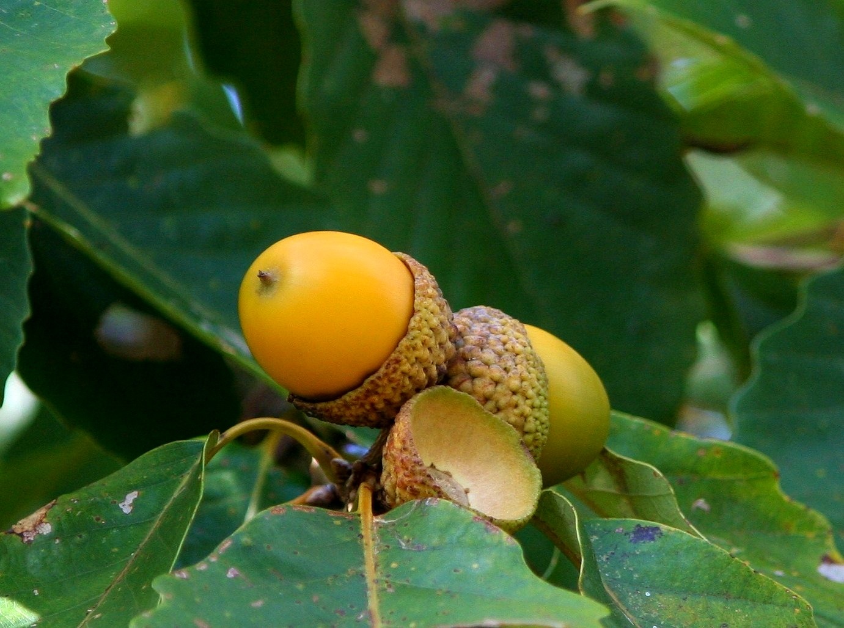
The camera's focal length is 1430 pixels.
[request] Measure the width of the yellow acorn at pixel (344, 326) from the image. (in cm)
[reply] 2.0 centimeters
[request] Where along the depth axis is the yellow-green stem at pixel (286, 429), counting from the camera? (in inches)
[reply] 6.8 inches
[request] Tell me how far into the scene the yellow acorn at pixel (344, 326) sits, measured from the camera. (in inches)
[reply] 6.2 inches
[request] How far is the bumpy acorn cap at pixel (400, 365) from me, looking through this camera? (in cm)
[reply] 16.1 centimeters
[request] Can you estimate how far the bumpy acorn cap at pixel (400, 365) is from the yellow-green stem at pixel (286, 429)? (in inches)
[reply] 0.8 inches
